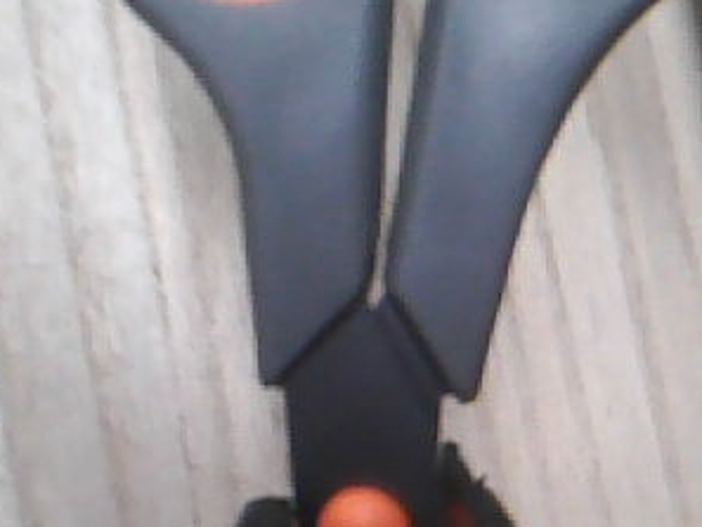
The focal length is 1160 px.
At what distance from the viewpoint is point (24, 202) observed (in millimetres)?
175

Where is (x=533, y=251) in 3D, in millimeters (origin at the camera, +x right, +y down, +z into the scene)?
(31, -2, 195)

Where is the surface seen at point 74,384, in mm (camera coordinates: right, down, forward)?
(-41, 18, 174)

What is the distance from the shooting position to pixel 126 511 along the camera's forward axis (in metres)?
0.173

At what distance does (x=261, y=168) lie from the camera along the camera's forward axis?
0.340 ft

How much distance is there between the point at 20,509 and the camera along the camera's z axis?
16.9 cm

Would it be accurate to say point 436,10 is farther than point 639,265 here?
No

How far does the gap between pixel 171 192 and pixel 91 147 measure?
0.014m

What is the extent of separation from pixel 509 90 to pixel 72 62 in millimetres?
100

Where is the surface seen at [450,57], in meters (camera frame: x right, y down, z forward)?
(0.008, -0.018, 0.099)

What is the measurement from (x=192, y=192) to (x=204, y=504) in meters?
0.048

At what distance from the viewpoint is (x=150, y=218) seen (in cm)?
17.9

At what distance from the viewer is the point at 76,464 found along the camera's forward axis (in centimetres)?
17.2

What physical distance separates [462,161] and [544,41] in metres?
0.012

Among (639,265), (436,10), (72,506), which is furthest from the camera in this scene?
(639,265)

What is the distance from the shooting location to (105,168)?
179 millimetres

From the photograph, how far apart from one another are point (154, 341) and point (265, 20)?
8.5 cm

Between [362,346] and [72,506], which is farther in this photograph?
[72,506]

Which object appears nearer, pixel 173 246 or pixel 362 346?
pixel 362 346

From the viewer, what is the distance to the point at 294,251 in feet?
0.341

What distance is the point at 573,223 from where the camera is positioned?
19.8 cm

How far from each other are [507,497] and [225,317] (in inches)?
2.13

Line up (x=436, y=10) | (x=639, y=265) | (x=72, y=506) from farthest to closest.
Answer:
1. (x=639, y=265)
2. (x=72, y=506)
3. (x=436, y=10)
